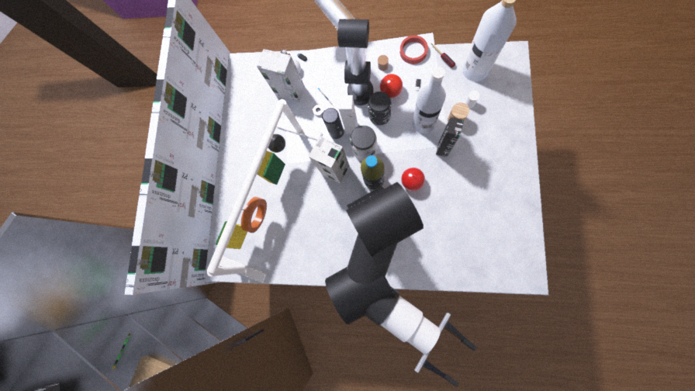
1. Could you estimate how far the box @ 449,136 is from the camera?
about 90 cm
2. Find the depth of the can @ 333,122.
about 99 cm
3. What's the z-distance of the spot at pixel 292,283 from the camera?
about 104 cm
